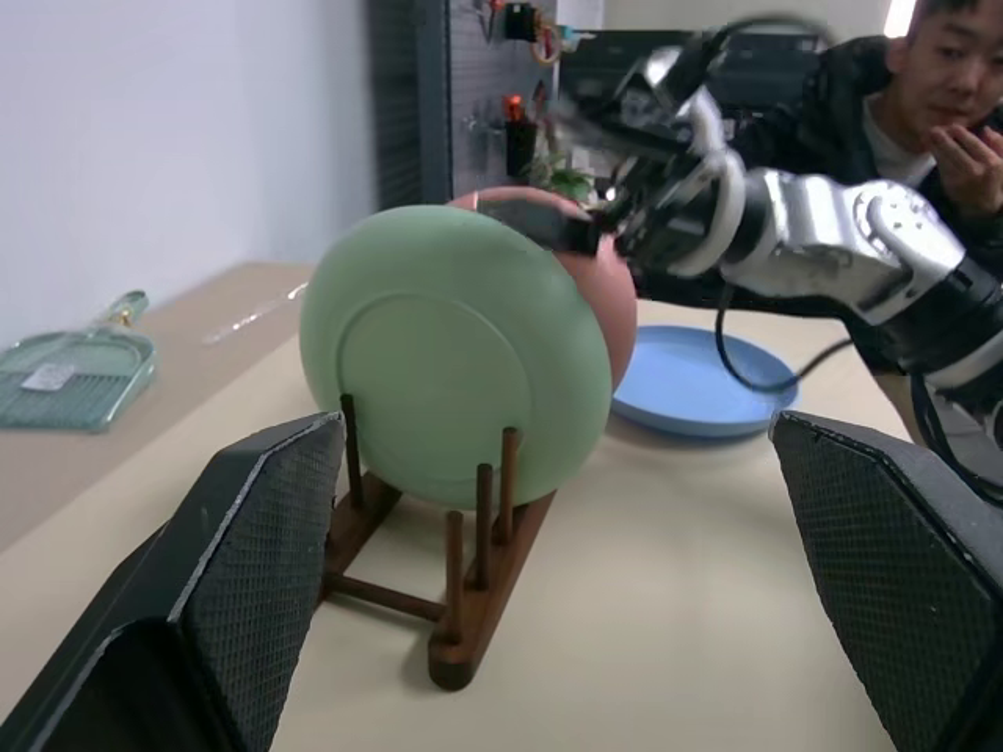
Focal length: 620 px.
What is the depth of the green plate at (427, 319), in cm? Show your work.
Physical size ≈ 17.2 cm
Endpoints: (356, 229), (558, 485)
Apparent size = √((558 − 356)² + (485 − 229)²) = 326 px
Distance = focal length × physical size / apparent size = 620 × 17.2 / 326 = 32.7 cm
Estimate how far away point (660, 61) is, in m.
0.279
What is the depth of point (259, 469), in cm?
7.3
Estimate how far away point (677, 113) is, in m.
0.284
